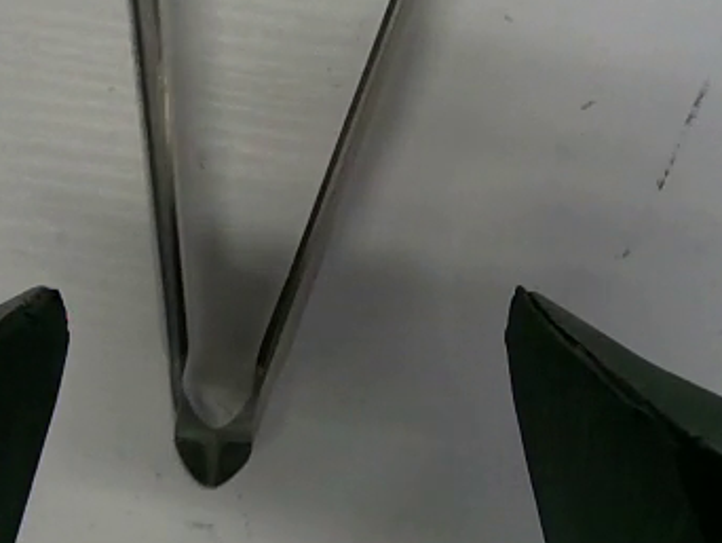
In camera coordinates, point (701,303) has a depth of 8.0 inches.
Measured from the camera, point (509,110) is 7.3 inches away.
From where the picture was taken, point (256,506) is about 8.9 inches away.
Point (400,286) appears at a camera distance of 7.9 inches.
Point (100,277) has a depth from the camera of 7.9 inches.
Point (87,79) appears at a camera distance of 7.2 inches.
